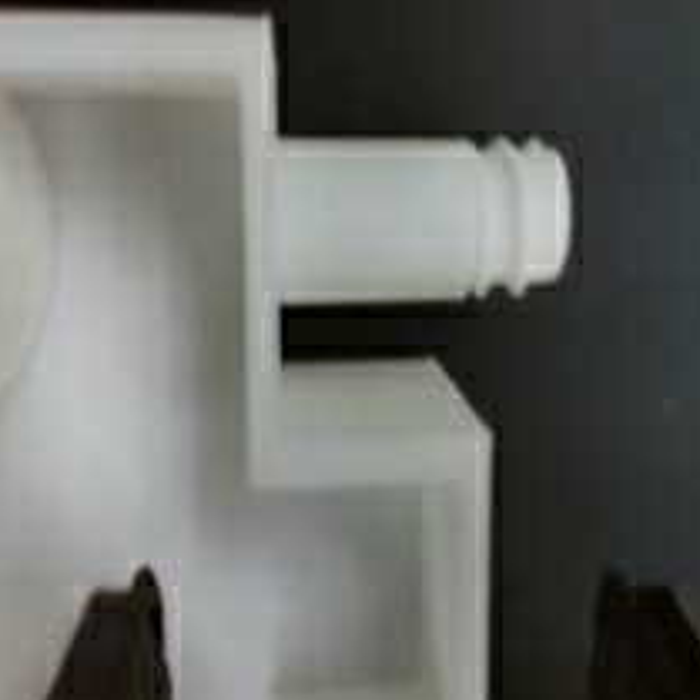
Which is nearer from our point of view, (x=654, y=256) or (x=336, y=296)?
(x=336, y=296)

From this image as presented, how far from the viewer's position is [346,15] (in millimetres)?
96

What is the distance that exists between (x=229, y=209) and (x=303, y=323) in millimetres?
18

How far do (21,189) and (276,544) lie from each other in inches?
2.15

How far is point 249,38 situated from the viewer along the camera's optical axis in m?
0.07

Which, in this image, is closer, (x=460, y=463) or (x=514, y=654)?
(x=460, y=463)

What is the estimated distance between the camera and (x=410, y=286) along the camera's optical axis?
0.08 m

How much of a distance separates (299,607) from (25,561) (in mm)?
51

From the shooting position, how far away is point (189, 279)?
9.6cm

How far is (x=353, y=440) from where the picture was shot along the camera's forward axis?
7.5cm

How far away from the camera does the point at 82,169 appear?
3.61 inches

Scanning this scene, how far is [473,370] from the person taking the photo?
0.343ft

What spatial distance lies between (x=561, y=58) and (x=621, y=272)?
1.06 inches

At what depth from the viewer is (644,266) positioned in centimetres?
10.6

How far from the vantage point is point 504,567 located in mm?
109

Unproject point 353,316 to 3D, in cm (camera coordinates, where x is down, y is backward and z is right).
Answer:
(-0.4, -10.1, 0.1)

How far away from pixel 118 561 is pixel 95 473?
0.034 ft

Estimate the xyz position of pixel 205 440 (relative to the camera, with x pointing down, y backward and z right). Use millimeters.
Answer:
(9, -99, -27)

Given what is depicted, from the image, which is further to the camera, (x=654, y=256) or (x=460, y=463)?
(x=654, y=256)

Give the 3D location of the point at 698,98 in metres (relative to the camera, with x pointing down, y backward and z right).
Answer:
(-0.028, -0.104, 0.068)

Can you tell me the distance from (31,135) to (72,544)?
42mm
